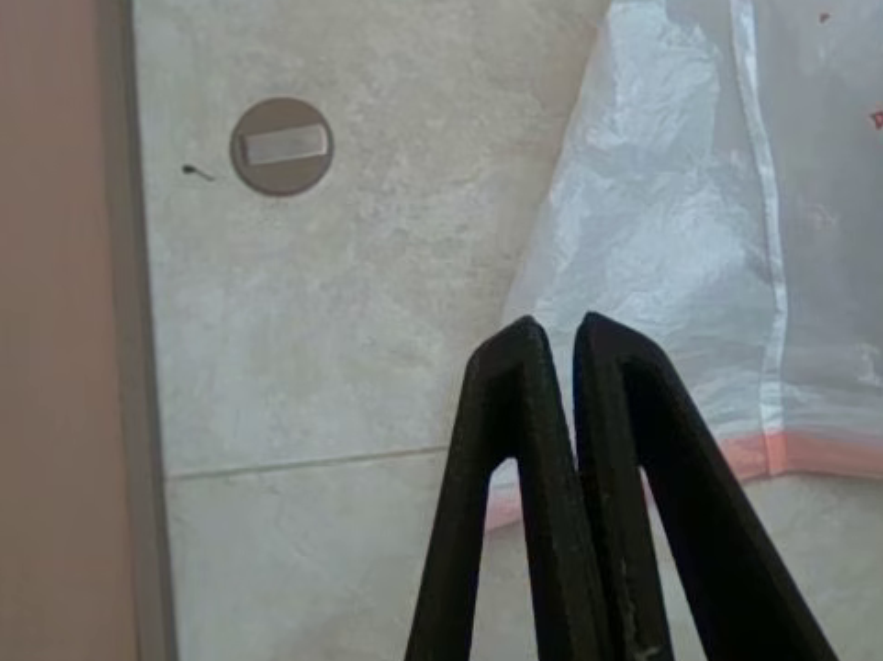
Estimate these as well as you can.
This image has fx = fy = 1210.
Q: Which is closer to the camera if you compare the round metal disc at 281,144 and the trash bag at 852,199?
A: trash bag
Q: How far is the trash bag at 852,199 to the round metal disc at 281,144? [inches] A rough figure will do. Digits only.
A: 13
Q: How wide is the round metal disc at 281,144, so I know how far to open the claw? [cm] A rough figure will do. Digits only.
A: 6
